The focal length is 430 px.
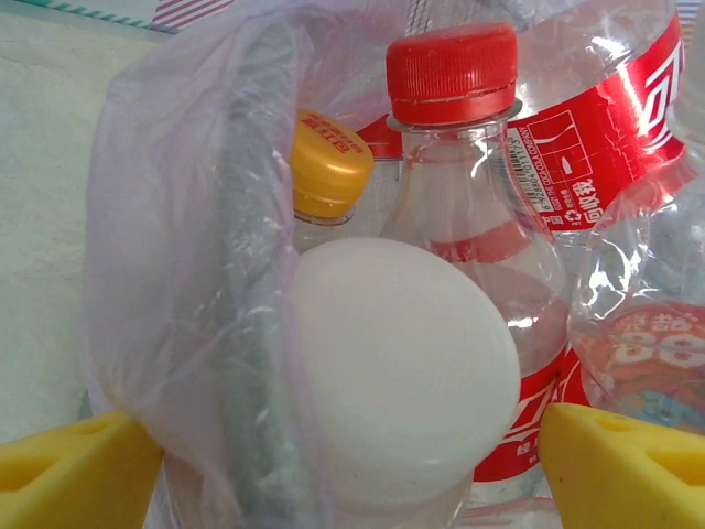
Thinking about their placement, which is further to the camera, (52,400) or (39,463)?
(52,400)

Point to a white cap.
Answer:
(403, 364)

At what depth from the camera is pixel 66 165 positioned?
12.38 inches

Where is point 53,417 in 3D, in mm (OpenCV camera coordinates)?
(-175, 90, 256)

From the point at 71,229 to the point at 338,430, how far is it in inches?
11.96

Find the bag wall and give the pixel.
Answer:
(166,220)

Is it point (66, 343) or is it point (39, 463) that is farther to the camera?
point (66, 343)

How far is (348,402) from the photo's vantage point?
7.3cm

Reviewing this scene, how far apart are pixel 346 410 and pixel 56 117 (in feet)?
1.18

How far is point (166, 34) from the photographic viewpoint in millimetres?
431

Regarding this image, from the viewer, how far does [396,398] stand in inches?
2.91

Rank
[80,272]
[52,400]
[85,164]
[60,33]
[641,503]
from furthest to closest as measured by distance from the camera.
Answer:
[60,33], [85,164], [80,272], [52,400], [641,503]

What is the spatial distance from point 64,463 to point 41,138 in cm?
32.6

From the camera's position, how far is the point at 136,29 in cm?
40.5

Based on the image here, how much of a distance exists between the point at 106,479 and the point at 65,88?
1.190 ft

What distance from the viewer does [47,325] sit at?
0.890 ft

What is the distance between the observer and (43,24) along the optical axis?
34.4 cm

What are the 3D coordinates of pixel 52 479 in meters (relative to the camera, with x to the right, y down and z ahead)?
(-0.043, 0.031, 0.062)

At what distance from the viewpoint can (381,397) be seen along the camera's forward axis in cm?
7.4
